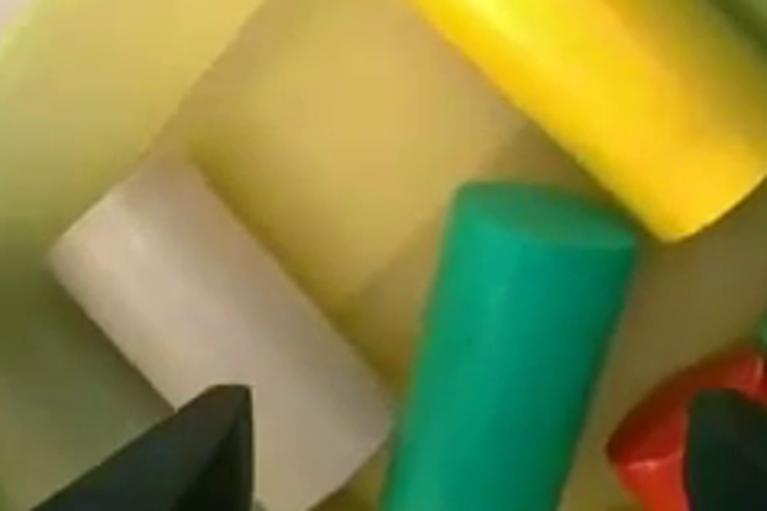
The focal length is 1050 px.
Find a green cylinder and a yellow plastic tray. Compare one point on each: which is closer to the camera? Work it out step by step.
Green cylinder: at (538, 250), depth ≈ 15.3 cm
Yellow plastic tray: at (215, 40), depth ≈ 17.8 cm
Compare the depths: 15.3 < 17.8
Closer: green cylinder
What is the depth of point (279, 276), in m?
0.179
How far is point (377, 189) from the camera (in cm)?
18.6
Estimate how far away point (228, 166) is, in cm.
19.2
